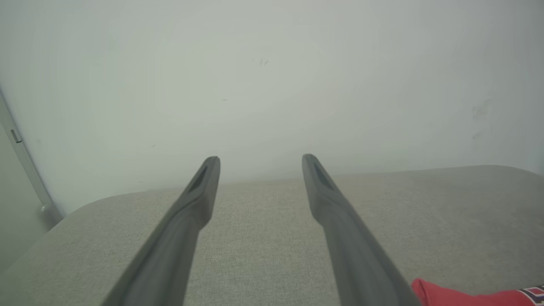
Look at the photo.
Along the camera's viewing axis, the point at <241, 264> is 261 mm out.
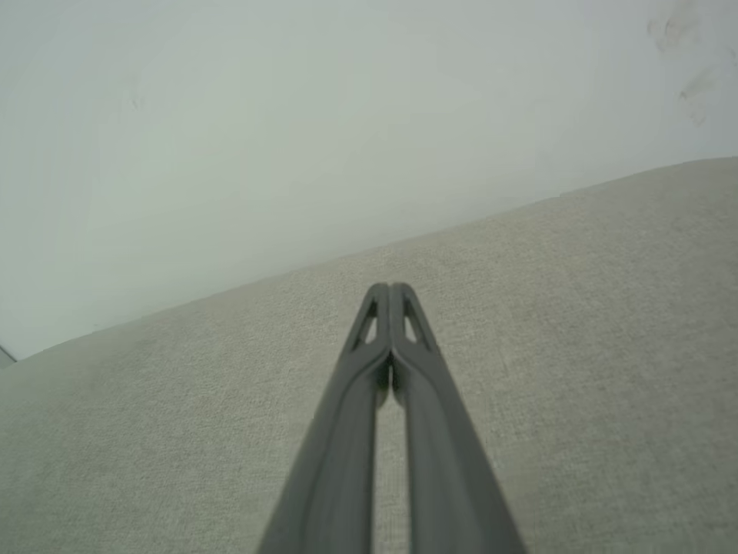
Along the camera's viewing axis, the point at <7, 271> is 745 mm out.
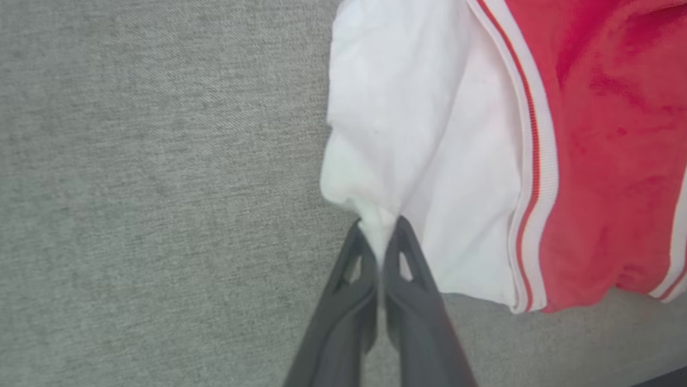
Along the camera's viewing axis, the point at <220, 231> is 155 mm out.
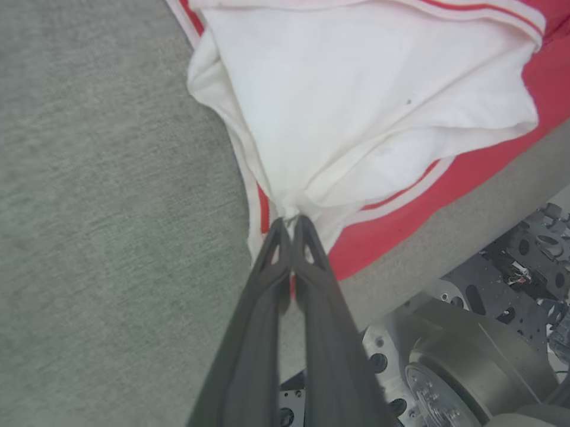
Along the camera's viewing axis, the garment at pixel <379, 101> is 117 mm out.
